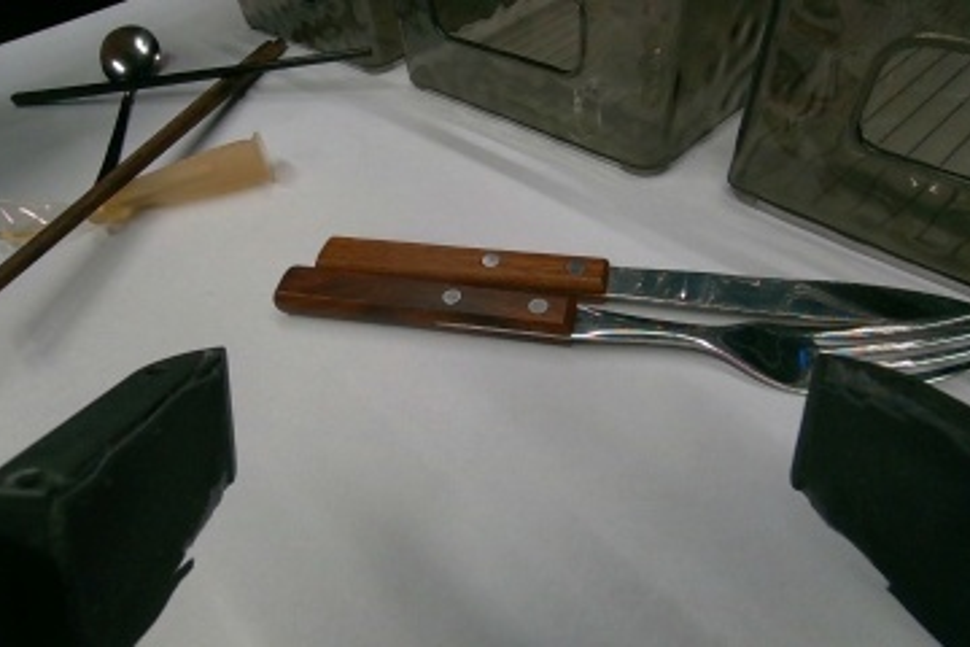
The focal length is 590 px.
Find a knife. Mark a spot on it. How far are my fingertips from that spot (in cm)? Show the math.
Where the fingertips would meet: pixel (497, 369), depth ≈ 11.2 cm
Knife: pixel (836, 303), depth ≈ 16.1 cm
Forward = object depth - fingertip depth = 16.1 - 11.2 = 4.9 cm
Right of the fingertips ≈ 9.8 cm
Down from the fingertips ≈ -1.5 cm
Total distance = √(forward² + right² + down²) = √(4.9² + 9.8² + (-1.5)²) = 11.1 cm
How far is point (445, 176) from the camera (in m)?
0.238
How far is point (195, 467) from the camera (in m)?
0.076
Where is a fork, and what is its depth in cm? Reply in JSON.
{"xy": [933, 349], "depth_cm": 14.7}
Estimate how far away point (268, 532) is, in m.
0.147
